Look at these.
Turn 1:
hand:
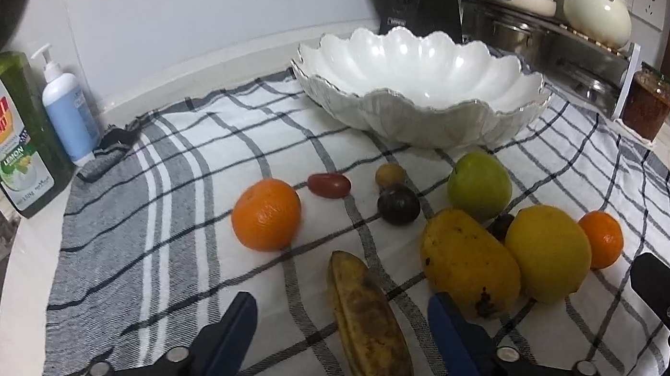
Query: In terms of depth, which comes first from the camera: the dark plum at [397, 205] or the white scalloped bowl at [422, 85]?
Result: dark plum
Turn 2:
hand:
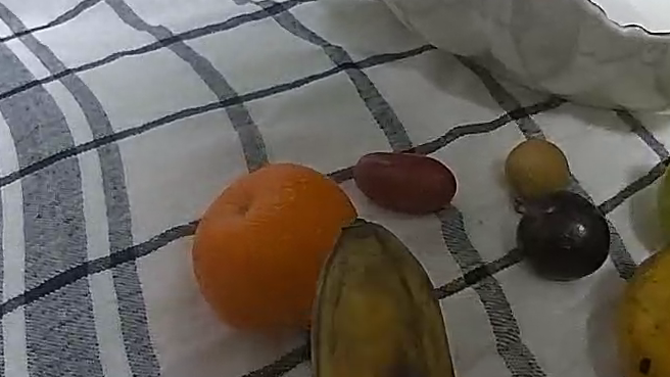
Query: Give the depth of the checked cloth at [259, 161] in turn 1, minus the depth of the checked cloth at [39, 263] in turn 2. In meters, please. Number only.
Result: 0.074
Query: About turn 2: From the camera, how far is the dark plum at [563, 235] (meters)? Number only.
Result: 0.187
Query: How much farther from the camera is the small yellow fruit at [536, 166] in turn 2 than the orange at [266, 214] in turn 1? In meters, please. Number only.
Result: 0.040
